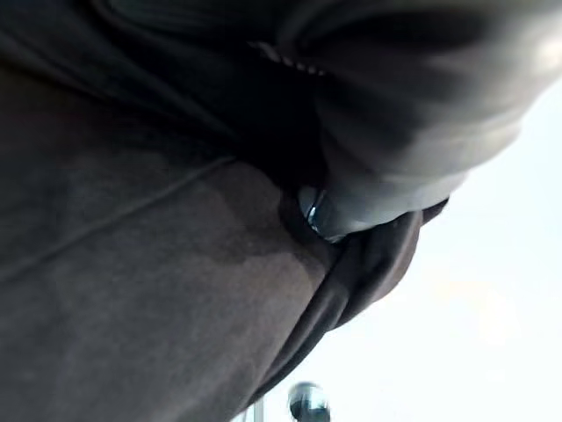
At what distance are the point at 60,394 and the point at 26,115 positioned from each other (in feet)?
0.237

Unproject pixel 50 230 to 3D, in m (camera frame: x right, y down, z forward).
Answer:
(-0.061, 0.001, 0.070)

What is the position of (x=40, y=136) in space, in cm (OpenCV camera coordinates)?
(-6.7, -2.4, 7.3)

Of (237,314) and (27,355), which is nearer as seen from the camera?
(27,355)

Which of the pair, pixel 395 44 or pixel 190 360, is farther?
pixel 190 360

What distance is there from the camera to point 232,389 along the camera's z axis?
0.282 feet

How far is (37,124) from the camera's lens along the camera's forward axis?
0.074 meters

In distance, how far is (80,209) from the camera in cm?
7.5

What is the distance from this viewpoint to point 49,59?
0.245 ft

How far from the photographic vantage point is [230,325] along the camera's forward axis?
0.274ft

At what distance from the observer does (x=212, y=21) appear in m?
0.065

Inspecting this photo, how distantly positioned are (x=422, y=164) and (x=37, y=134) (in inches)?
4.02

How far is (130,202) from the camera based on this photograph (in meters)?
0.082

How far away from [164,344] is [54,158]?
59 millimetres

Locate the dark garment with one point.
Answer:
(132, 290)

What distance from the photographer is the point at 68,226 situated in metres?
0.073

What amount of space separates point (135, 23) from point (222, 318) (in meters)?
0.085
